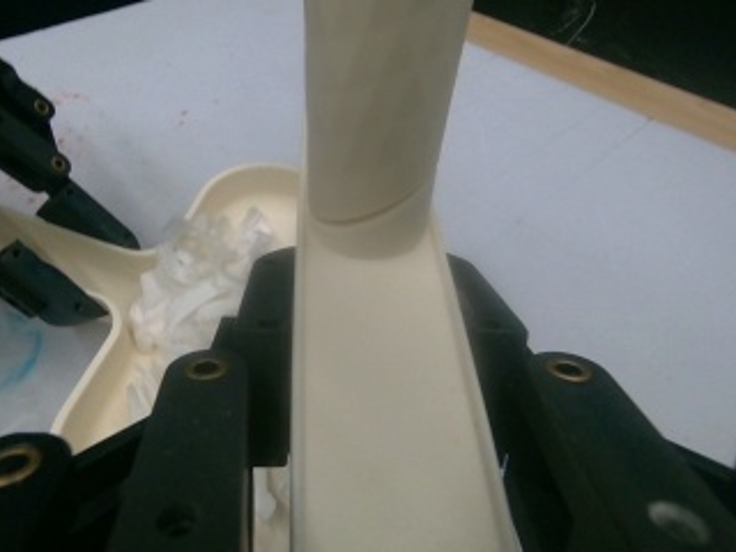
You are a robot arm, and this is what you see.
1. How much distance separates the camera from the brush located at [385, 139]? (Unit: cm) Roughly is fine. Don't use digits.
Eight centimetres
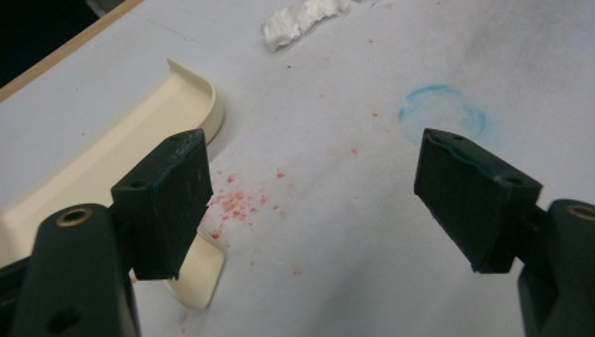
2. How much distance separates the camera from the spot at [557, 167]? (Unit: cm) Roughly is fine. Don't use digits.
Fourteen centimetres
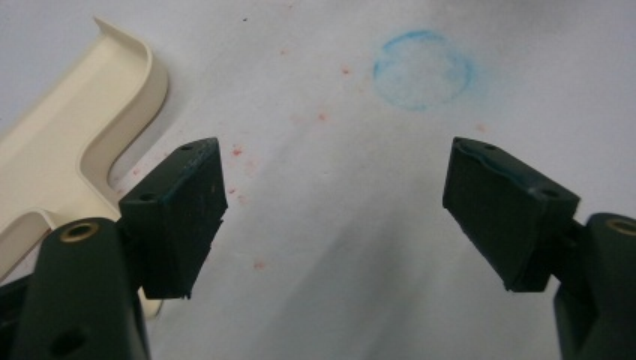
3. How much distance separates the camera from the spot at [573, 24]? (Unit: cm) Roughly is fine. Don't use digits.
Fifteen centimetres
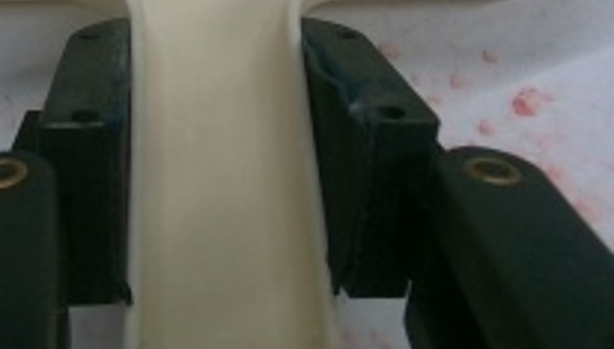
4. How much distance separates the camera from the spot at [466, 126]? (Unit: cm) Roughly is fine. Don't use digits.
Twelve centimetres
